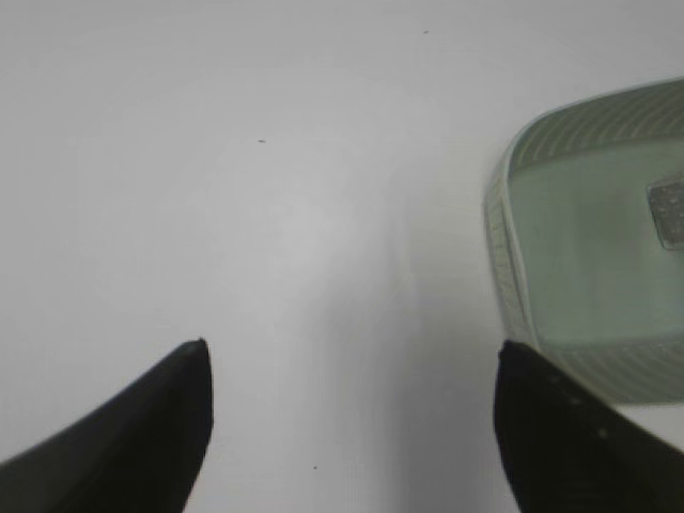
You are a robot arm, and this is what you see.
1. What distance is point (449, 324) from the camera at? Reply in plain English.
In this image, the depth of point (449, 324) is roughly 0.332 m.
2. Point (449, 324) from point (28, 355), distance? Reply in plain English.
Going straight from point (449, 324) to point (28, 355) covers 0.278 m.
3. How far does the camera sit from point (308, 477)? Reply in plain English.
From the lens, point (308, 477) is about 0.333 m away.
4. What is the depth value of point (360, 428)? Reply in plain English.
Point (360, 428) lies at roughly 0.332 m from the camera.
